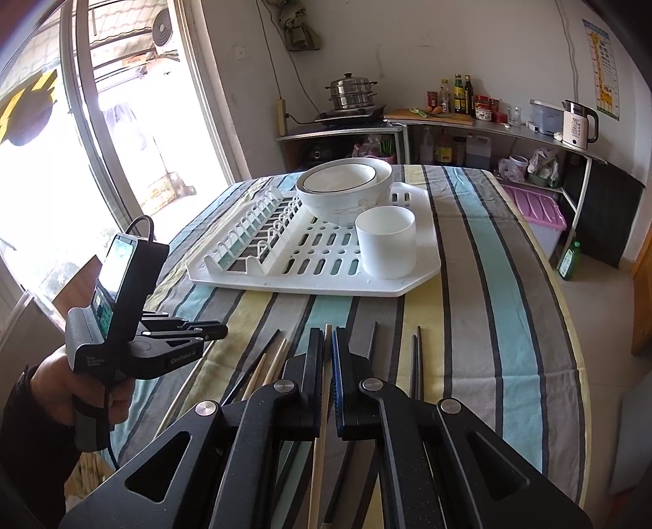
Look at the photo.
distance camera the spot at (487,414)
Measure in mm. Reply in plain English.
From where the picture was taken, the spot at (487,414) is about 154 millimeters away.
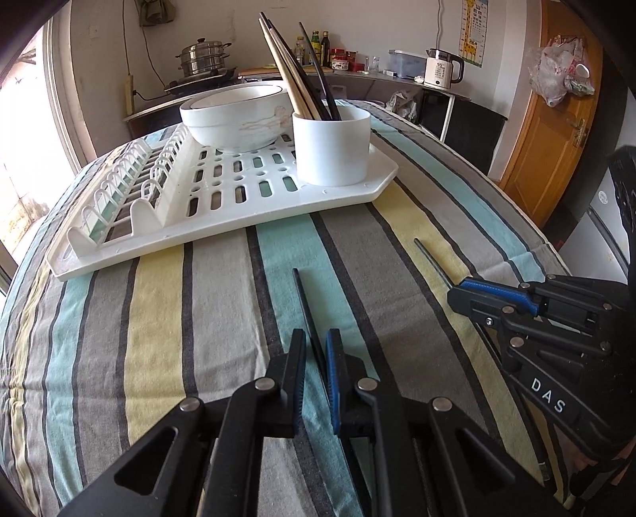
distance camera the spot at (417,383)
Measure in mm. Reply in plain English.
From where the picture was taken, the spot at (417,383) is about 113 millimeters away.
